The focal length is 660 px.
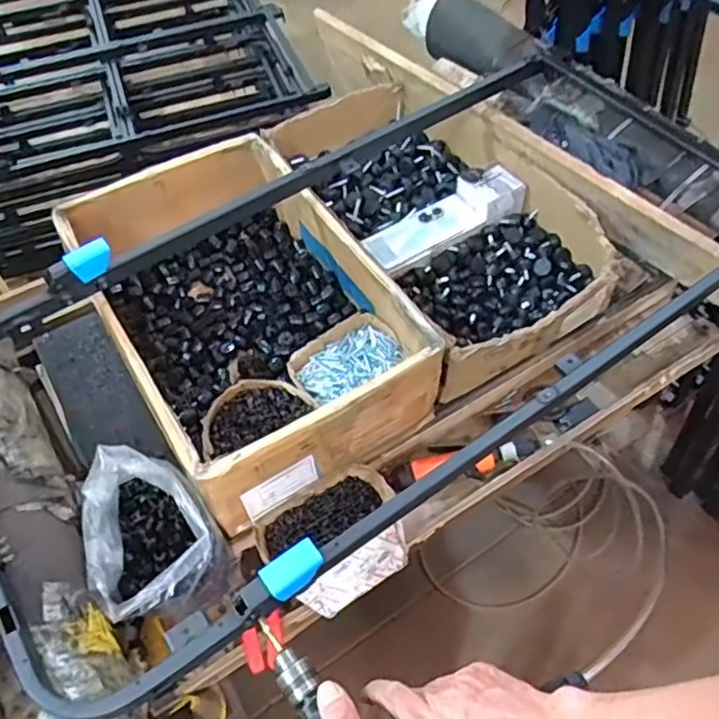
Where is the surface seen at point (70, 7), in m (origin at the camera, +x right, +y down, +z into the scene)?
(-1.010, -1.232, 2.301)

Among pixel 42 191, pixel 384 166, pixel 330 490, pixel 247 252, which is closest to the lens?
pixel 330 490

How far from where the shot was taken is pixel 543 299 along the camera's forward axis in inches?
40.85

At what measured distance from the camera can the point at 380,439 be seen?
898 mm

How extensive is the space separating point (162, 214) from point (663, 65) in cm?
117.9

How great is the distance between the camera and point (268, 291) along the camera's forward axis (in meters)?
1.060

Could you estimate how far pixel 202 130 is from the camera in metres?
2.054

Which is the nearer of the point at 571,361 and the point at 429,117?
the point at 571,361

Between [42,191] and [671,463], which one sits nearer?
[671,463]

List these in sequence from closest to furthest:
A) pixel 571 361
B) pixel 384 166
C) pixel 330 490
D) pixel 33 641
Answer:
pixel 33 641 < pixel 571 361 < pixel 330 490 < pixel 384 166

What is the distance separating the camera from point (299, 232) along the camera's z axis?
1.102m

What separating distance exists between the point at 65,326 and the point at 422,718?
2.774 feet

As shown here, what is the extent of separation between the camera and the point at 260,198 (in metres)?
0.992

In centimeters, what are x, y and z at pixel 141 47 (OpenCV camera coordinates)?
(-72.0, -102.8, 217.2)

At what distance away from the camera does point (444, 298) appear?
3.409ft

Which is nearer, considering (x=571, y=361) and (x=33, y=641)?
(x=33, y=641)

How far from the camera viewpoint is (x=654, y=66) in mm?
1481

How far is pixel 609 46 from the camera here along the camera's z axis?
135.3cm

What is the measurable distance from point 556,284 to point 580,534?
2.360 ft

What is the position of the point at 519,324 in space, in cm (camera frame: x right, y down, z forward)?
(24.8, -5.4, 102.1)

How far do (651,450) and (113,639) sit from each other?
1410 mm

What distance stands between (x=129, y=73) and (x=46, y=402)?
5.292 feet

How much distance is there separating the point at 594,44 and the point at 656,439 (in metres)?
0.958
